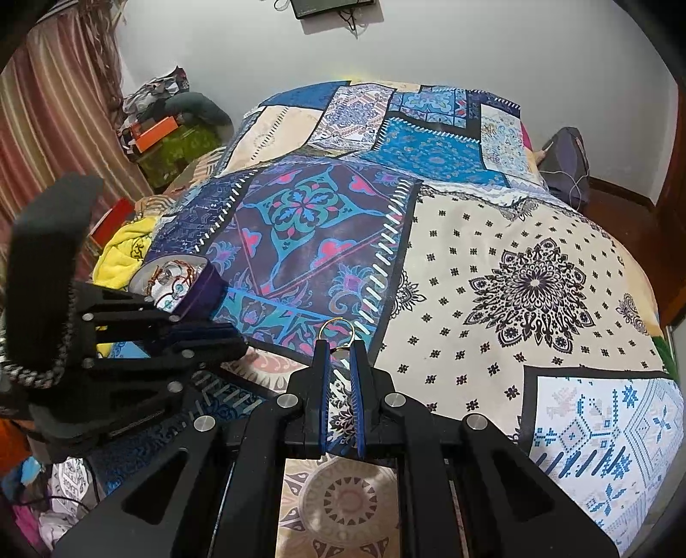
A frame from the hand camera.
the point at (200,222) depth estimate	11.9 in.
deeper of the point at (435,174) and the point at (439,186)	The point at (435,174).
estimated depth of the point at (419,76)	38.6 in.
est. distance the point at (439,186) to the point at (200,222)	11.7 in.
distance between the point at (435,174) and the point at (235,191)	12.2 in.
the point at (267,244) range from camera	9.9 in.
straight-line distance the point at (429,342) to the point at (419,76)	55.2 in.
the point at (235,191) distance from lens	12.1 in.
